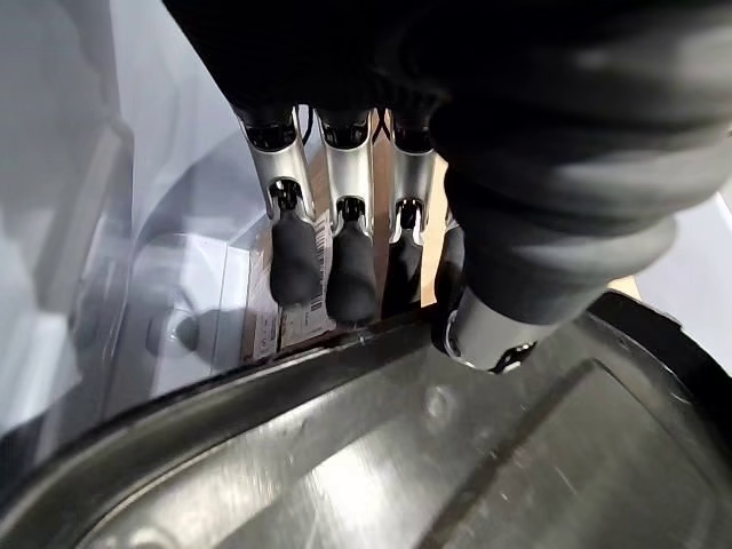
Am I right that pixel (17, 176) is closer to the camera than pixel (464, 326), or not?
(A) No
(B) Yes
(A)

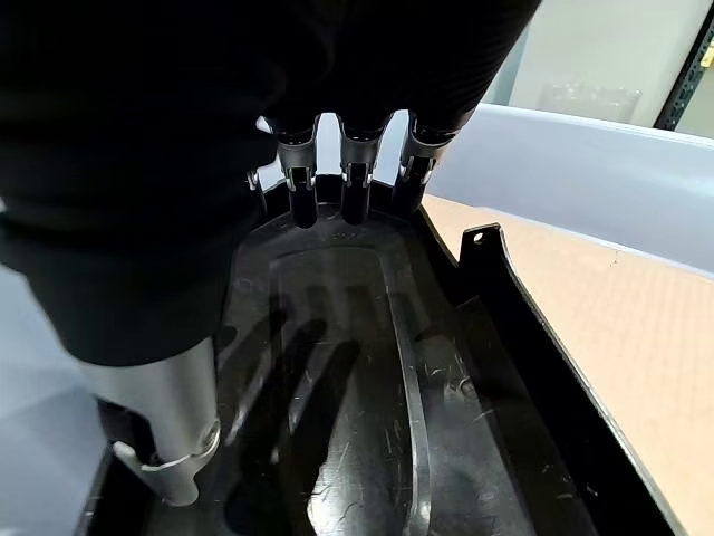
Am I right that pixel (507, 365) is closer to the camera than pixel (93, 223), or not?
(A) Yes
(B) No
(B)

